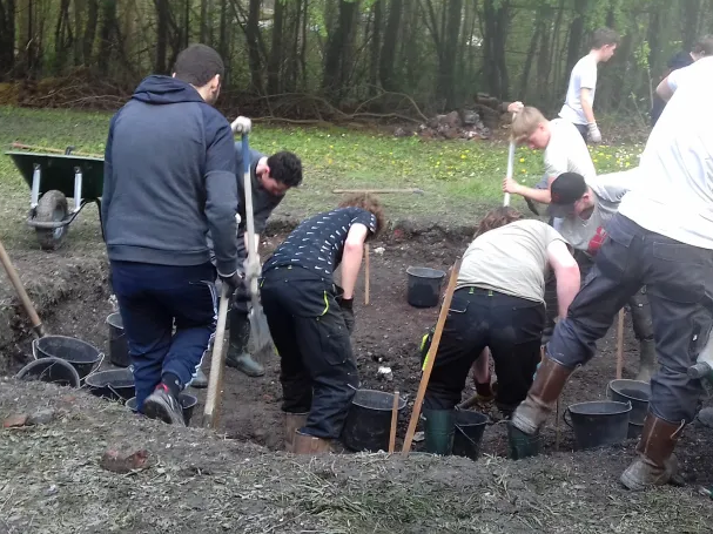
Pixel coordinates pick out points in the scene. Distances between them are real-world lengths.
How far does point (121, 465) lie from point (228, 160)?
1.40m

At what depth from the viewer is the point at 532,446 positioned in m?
4.07

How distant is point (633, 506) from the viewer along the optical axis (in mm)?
3281

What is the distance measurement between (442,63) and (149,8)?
19.0 feet

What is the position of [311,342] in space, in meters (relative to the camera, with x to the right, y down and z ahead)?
(-0.21, 0.36, 4.38)

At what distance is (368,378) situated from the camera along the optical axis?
575 cm

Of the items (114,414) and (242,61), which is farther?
(242,61)

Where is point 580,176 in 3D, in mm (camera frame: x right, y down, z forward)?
(1304, -527, 5161)

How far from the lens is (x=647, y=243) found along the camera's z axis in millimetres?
3393

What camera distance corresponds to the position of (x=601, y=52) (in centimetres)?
844

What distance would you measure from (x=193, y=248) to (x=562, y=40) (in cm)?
1335

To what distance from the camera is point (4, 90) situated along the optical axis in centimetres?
1713

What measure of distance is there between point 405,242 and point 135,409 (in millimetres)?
4105

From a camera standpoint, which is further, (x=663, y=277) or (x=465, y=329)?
(x=465, y=329)

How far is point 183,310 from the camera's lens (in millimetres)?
4264

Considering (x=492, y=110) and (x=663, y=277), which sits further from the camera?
(x=492, y=110)

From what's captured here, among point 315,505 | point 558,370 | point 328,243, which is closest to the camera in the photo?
point 315,505

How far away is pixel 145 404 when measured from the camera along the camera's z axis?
4.10 m

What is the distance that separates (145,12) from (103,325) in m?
12.8

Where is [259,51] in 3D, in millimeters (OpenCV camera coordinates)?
(-1775, -3969, 16784)

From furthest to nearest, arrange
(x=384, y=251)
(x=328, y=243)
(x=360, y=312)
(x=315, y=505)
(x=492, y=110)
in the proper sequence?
(x=492, y=110)
(x=384, y=251)
(x=360, y=312)
(x=328, y=243)
(x=315, y=505)

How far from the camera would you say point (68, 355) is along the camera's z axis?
17.0 ft

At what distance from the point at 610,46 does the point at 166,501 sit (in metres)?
6.76
